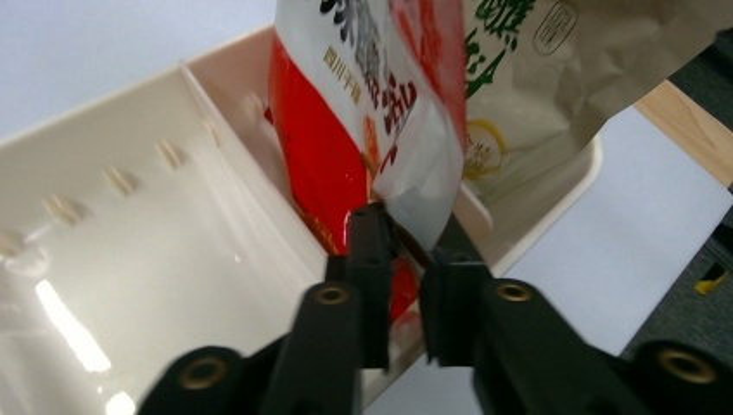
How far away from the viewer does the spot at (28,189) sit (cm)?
The spot at (28,189) sits about 15.1 cm away.
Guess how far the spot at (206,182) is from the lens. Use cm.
Its depth is about 19.0 cm.
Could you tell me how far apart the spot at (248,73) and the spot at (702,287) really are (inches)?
They're about 49.2 in apart.
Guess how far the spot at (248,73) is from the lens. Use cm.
Around 18.2 cm.
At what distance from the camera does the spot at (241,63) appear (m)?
It's 0.174 m away.
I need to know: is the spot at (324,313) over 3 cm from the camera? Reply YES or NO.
YES
